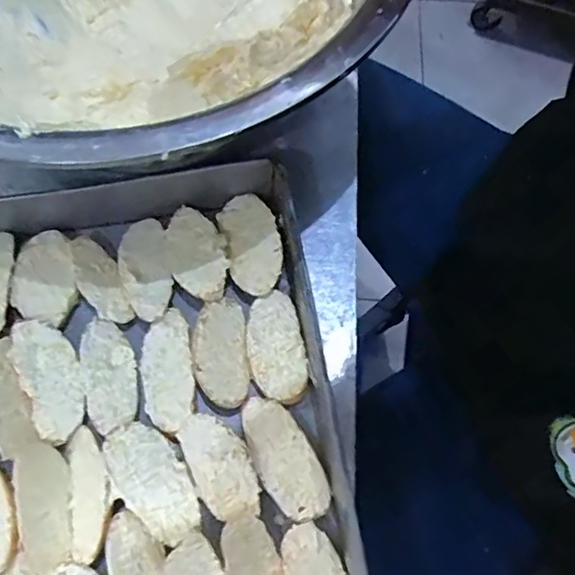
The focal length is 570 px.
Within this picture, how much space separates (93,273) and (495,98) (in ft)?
3.93

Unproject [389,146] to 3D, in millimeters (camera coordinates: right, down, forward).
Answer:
(100, -139, 560)

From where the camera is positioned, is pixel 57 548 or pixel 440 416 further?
pixel 440 416

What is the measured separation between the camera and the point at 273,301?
454 mm

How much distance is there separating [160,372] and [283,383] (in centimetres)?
9.3

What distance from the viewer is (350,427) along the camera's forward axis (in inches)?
17.31

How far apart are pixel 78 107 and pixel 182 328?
0.634ft

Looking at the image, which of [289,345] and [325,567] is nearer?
[325,567]

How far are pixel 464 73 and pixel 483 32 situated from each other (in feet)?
0.34

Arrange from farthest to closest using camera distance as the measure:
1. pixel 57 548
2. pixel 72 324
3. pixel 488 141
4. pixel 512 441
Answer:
pixel 488 141, pixel 512 441, pixel 72 324, pixel 57 548

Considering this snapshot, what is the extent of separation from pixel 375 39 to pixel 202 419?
0.936 feet

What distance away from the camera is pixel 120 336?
1.428ft

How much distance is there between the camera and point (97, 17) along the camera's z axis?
545 mm

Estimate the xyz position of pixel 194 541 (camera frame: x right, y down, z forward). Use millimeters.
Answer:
(-62, 168, 376)

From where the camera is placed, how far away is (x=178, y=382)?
426 millimetres

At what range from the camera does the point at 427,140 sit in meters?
0.57

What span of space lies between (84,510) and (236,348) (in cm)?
15.3

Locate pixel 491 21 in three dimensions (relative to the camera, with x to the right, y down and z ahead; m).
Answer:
(0.467, -0.611, 1.301)

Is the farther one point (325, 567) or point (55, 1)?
point (55, 1)

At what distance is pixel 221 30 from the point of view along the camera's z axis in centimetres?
46.2

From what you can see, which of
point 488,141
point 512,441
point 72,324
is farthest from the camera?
point 488,141

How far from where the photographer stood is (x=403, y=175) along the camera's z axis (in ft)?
1.86

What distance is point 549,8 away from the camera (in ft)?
4.14
